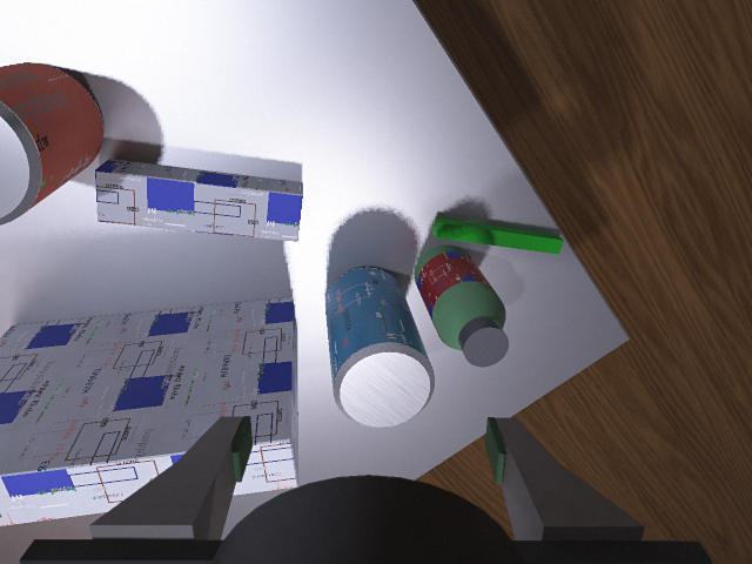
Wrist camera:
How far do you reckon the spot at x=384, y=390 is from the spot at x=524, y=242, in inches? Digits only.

6.9

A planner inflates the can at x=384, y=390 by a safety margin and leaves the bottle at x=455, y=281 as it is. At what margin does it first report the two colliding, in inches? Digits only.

0.5

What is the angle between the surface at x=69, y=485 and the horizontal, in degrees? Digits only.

0

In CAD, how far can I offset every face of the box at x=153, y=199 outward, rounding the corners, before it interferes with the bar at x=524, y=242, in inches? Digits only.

4.1

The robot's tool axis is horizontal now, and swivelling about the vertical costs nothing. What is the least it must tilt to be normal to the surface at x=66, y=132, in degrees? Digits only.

0

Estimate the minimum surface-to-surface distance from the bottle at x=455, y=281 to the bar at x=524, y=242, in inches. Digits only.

0.3

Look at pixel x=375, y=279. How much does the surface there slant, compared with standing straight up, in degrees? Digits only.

0

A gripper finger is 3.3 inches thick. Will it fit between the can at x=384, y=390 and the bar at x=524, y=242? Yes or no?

no

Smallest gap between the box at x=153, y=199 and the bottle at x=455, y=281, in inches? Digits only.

4.0

